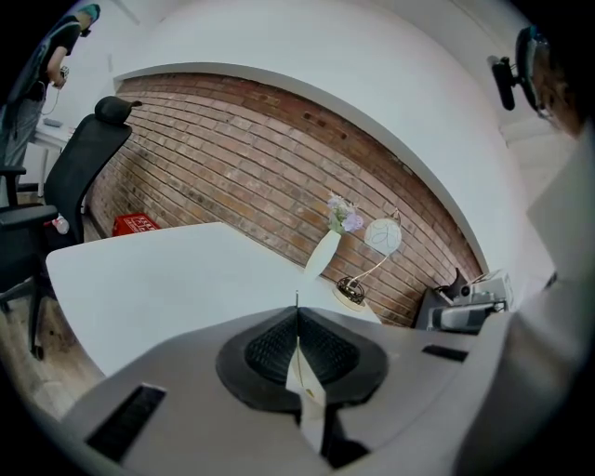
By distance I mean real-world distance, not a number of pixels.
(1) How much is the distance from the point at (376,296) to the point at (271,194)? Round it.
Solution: The segment joining the point at (376,296) and the point at (271,194) has a length of 76 centimeters.
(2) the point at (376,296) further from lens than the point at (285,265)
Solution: yes
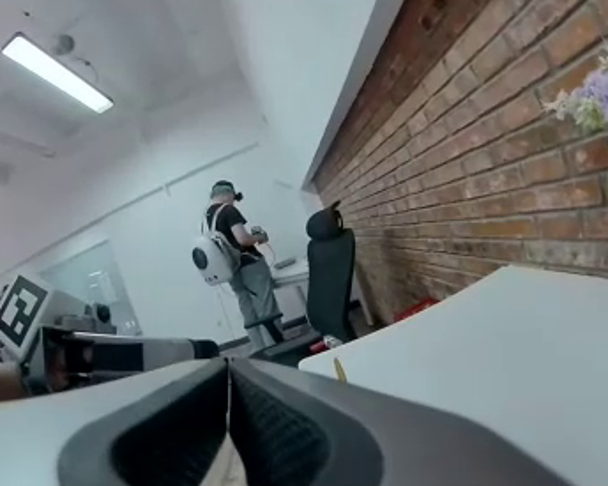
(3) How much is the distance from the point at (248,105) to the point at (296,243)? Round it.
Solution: The segment joining the point at (248,105) and the point at (296,243) has a length of 177 centimeters.
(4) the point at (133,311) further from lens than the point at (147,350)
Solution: yes
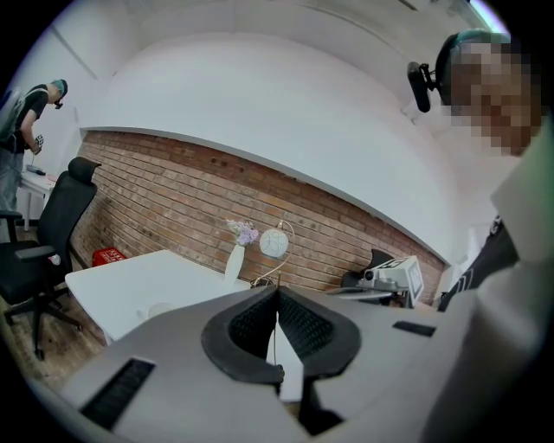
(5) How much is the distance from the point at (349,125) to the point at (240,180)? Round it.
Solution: The segment joining the point at (349,125) and the point at (240,180) has a length of 85 centimeters.
